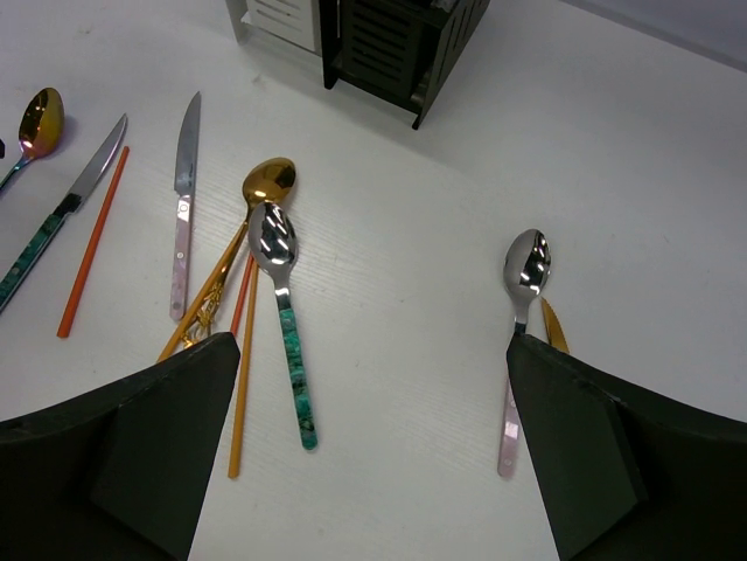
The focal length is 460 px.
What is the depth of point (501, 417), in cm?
38.2
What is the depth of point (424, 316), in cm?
40.6
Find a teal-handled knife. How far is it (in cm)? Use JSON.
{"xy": [86, 181], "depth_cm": 42.7}
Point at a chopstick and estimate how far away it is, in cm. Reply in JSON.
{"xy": [76, 292], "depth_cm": 39.4}
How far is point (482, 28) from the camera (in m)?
0.507
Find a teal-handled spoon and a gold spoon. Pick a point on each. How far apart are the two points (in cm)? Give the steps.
Teal-handled spoon: pixel (273, 244), depth ≈ 39.5 cm
Gold spoon: pixel (271, 180), depth ≈ 42.5 cm
Offset across the image ≈ 6.2 cm
Depth offset = 42.5 - 39.5 = 3.0 cm
Distance = sqrt(offset across the image^2 + depth offset^2) = sqrt(6.2^2 + 3.0^2) = 6.9 cm
